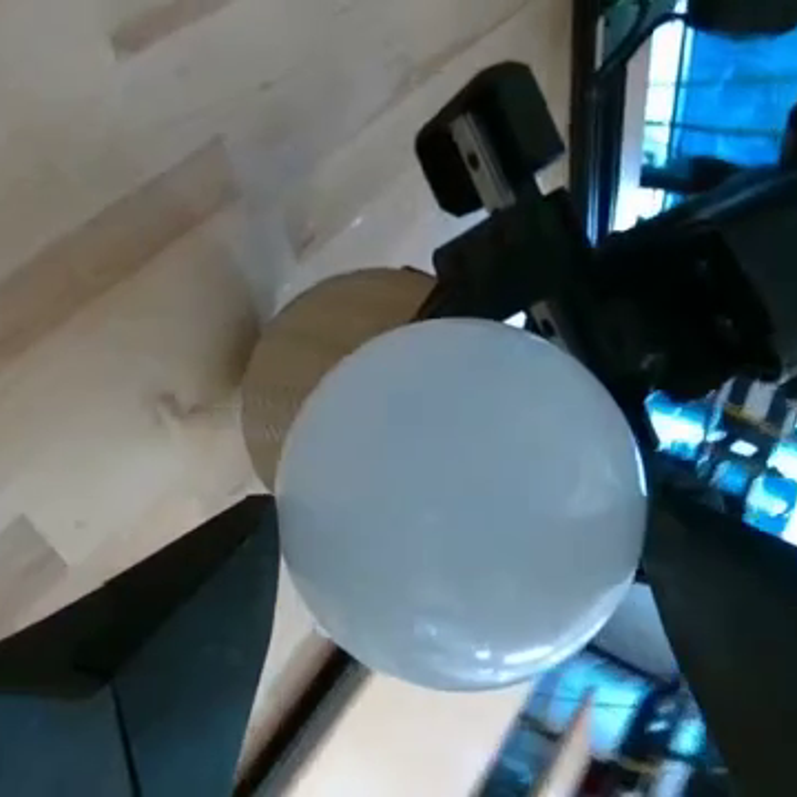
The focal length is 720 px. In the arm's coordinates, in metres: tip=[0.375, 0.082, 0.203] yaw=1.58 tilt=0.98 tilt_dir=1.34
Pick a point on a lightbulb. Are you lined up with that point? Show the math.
Lightbulb: at (459, 503)
Spot straight below the gripper: (469, 524)
Gap right in the image: about -0.006 m
Gap up in the image: about 0.009 m
Image right, in the arm's axes = (cos(yaw), sin(yaw)) = (cos(1.58), sin(1.58)) = (-0.009, 1.000)
Image up, in the arm's axes = (-sin(yaw), cos(yaw)) = (-1.000, -0.009)
Move = gap right * image right + gap up * image up = -0.006 * (-0.009, 1.000) + 0.009 * (-1.000, -0.009) = (-0.009, -0.006) m
Target = tip + move = (0.375, 0.082) + (-0.009, -0.006) = (0.366, 0.076) m
Distance to move = sqrt((-0.009)^2 + (-0.006)^2) = 0.011 m
Lined up (within 0.02 m)? 0.011 < 0.02, so yes
